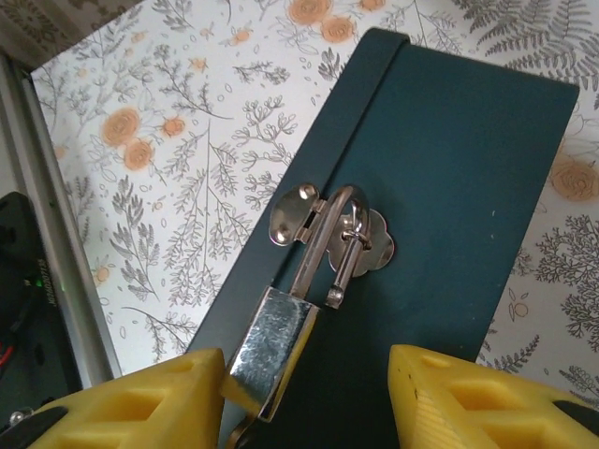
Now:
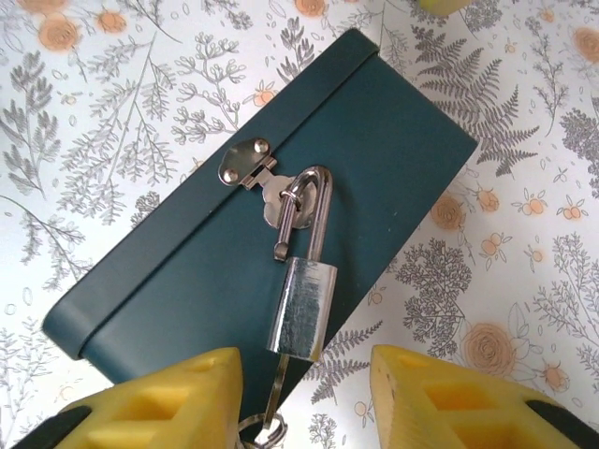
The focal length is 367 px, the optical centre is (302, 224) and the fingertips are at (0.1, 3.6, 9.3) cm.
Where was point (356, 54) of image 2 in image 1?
[381, 53]
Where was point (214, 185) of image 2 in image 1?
[270, 250]
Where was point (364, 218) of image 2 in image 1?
[455, 229]
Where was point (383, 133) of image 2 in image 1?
[445, 123]
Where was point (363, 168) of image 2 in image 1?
[433, 173]
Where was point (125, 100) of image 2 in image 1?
[200, 188]
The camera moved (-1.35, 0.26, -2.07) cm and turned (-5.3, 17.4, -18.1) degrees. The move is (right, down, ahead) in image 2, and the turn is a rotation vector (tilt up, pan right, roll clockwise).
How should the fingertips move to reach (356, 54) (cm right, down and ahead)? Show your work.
Same point in image 1: (381, 53)
Lens distortion: small
Without the rotation = (381, 53) rotated by (5.3, -17.4, 18.1) degrees = (326, 34)
Disparity in x = 326 - 356 = -30 px
Pixels from centre = 326 - 302 = 24 px
Depth = (focal length * move right - pixels from centre * move ahead) / disparity = (367 * (-1.35) - 24 * (-2.07)) / (-30) = (-495.45 - (-49.68)) / (-30) = -445.77 / (-30) = 14.9 cm
Right of the camera = (x - centre x) * depth / focal length = (356 - 302) * 14.9 / 367 = 2.2 cm
Down from the camera = (y - centre y) * depth / focal length = (54 - 224) * 14.9 / 367 = -6.9 cm
From the fingertips = (right, down, depth) - fingertips = (2.2, -6.9, 14.9) - (0.1, 3.6, 9.3) = (2.1, -10.5, 5.6) cm
Would closing now pinch that exact spot? no
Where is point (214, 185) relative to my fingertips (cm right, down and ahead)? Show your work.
Same point in image 1: (270, 250)
Lens distortion: small
Without the rotation = (270, 250) rotated by (5.3, -17.4, 18.1) degrees = (151, 186)
Disparity in x = 151 - 214 = -63 px
Pixels from centre = 151 - 302 = -151 px
Depth = (focal length * move right - pixels from centre * move ahead) / disparity = (367 * (-1.35) - (-151) * (-2.07)) / (-63) = (-495.45 - 312.57) / (-63) = -808.02 / (-63) = 12.8 cm
Right of the camera = (x - centre x) * depth / focal length = (214 - 302) * 12.8 / 367 = -3.1 cm
Down from the camera = (y - centre y) * depth / focal length = (185 - 224) * 12.8 / 367 = -1.4 cm
From the fingertips = (right, down, depth) - fingertips = (-3.1, -1.4, 12.8) - (0.1, 3.6, 9.3) = (-3.2, -5.0, 3.5) cm
Would closing now pinch that exact spot? no
